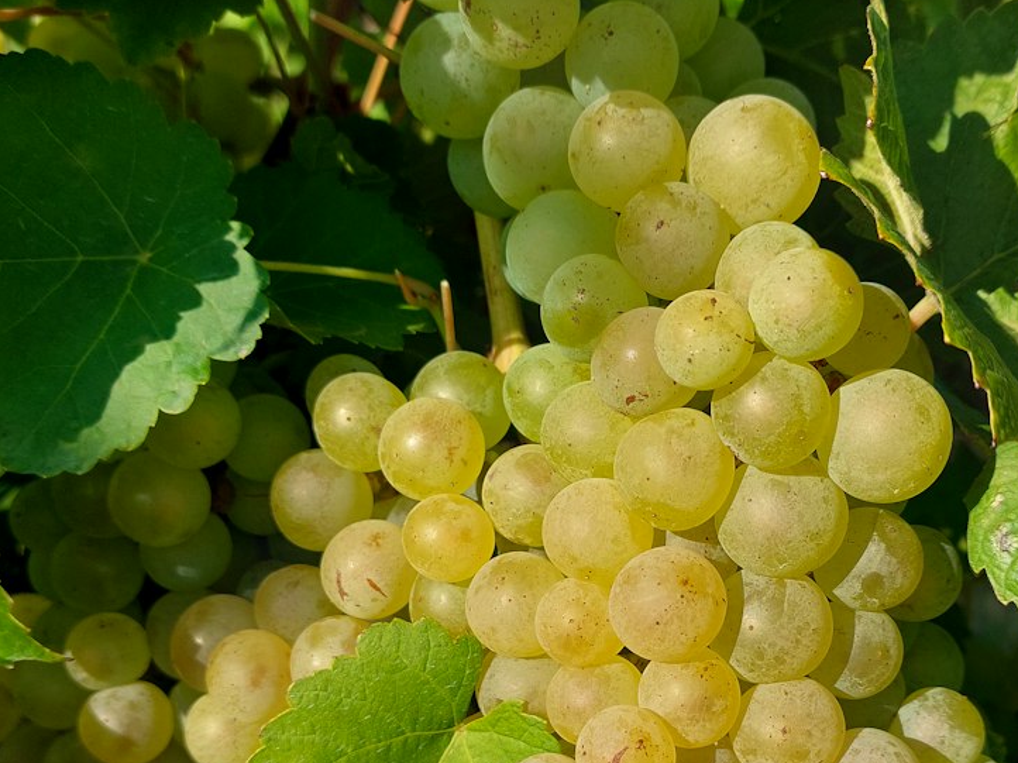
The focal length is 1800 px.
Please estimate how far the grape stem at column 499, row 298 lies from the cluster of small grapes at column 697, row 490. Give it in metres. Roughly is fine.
0.06m
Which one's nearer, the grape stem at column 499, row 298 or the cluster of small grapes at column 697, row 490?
the cluster of small grapes
